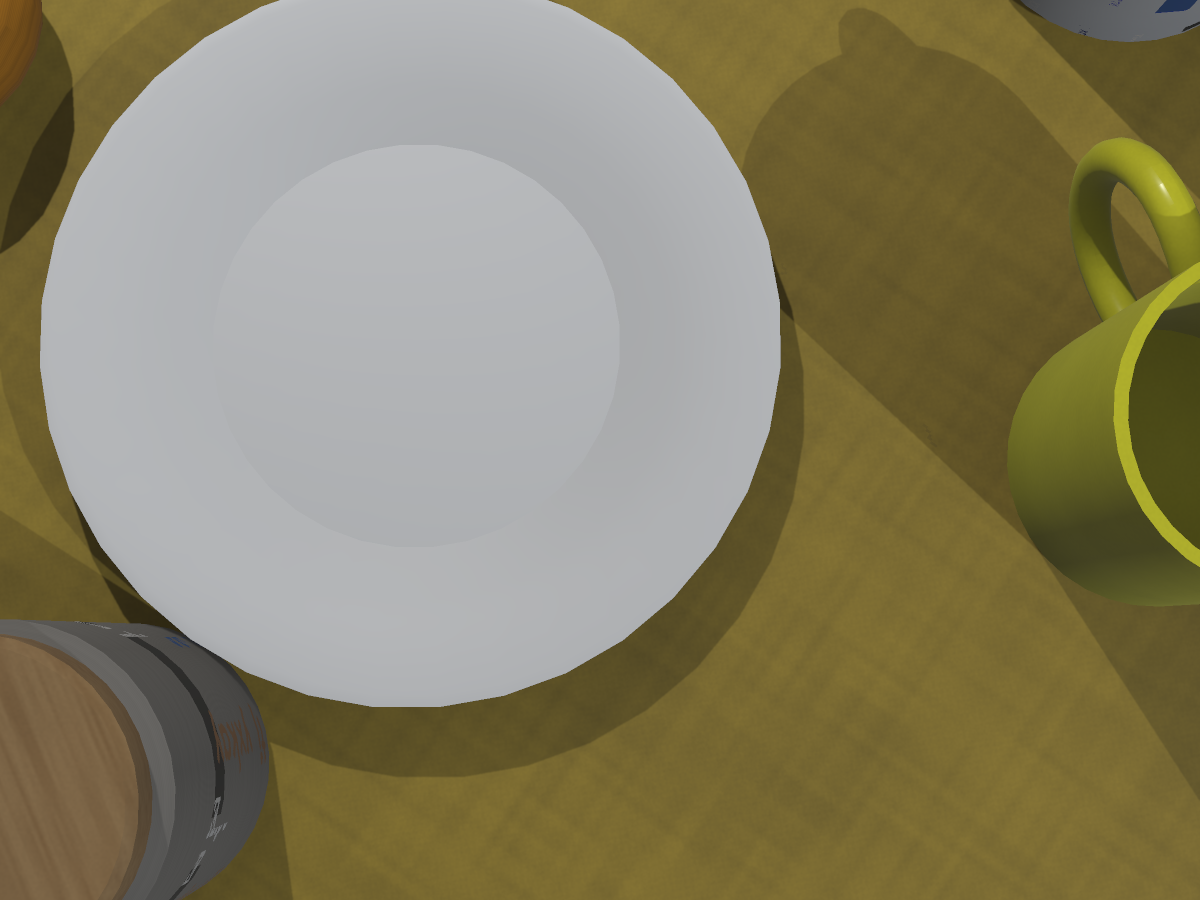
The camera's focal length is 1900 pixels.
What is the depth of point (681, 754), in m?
0.482
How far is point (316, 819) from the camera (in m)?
0.481
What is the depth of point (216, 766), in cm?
41.1
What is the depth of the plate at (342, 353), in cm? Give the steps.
Real size ≈ 18.4 cm
Endpoints: (40, 353), (779, 353)
Size in pixels = 779 − 40 = 739 px
Depth = focal length × real size / size in pixels = 1900 × 18.4 / 739 = 47.3 cm
